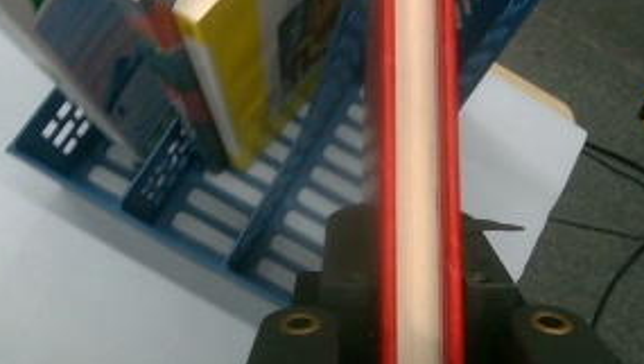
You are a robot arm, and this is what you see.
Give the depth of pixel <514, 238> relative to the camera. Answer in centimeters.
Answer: 45 cm
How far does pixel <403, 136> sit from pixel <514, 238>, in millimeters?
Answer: 411 mm
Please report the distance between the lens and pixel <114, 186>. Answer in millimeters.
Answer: 428 mm
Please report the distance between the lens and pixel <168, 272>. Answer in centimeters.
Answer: 42 cm
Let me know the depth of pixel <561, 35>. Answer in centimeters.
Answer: 126 cm
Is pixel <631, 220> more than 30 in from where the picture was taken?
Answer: yes
